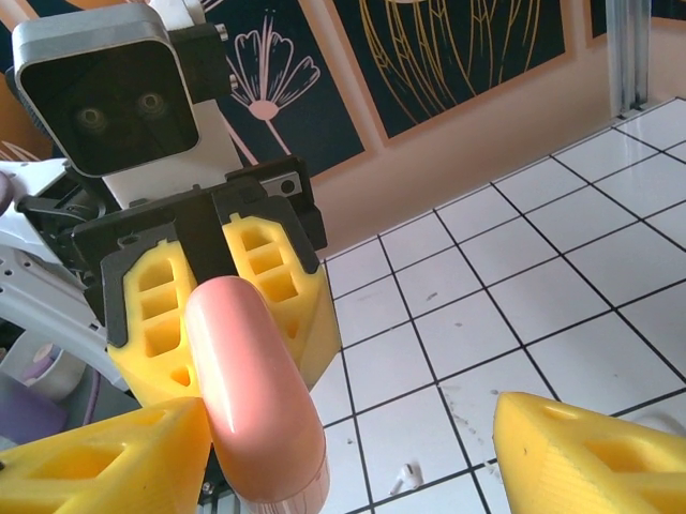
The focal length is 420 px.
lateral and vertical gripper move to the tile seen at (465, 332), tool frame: 14.1cm right and 22.4cm down
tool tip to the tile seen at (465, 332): 43.1cm
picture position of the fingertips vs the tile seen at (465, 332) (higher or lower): lower
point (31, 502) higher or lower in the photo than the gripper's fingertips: lower
